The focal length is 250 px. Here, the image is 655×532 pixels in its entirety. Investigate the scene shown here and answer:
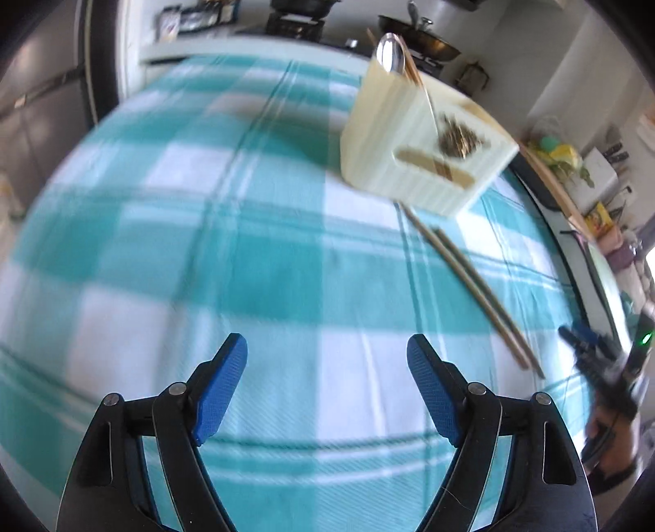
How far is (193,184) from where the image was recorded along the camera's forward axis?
0.641ft

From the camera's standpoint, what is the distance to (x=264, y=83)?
35.4 cm

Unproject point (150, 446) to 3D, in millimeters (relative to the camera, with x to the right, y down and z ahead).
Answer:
(-101, 102, 92)

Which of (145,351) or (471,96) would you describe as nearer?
(145,351)

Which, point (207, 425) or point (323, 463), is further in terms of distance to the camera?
point (323, 463)

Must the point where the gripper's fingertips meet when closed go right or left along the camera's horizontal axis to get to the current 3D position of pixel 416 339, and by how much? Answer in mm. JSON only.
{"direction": "right", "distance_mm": 40}

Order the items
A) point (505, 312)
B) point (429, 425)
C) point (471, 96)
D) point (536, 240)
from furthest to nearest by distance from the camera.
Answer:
1. point (471, 96)
2. point (536, 240)
3. point (505, 312)
4. point (429, 425)

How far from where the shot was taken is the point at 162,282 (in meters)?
0.147

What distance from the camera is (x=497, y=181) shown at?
41.2 centimetres

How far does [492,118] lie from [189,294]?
36.1cm

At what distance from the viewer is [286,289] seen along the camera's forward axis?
17.2 centimetres

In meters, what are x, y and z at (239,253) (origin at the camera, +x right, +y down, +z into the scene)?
(-0.062, -0.013, 0.175)

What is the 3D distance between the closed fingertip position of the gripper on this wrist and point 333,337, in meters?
0.035

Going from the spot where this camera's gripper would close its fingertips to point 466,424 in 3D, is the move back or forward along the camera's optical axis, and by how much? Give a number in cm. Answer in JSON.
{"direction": "back", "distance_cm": 7.4}

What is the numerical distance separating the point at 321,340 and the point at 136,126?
0.342 metres

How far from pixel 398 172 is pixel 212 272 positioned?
0.185 meters

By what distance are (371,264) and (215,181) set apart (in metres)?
0.156

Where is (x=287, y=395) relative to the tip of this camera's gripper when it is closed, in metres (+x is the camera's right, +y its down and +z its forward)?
(-0.022, 0.039, 0.006)

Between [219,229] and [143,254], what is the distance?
0.208 ft

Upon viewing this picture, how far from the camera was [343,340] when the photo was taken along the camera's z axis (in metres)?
0.164

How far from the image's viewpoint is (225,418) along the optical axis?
4.66 inches

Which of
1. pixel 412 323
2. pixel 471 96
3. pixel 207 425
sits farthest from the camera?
pixel 471 96

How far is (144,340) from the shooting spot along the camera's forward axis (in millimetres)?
125

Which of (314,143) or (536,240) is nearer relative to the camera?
(314,143)

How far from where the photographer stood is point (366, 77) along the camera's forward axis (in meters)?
0.213

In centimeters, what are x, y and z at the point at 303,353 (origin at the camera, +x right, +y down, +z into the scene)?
(-1.4, 5.2, 15.3)

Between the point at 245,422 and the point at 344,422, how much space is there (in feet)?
0.195
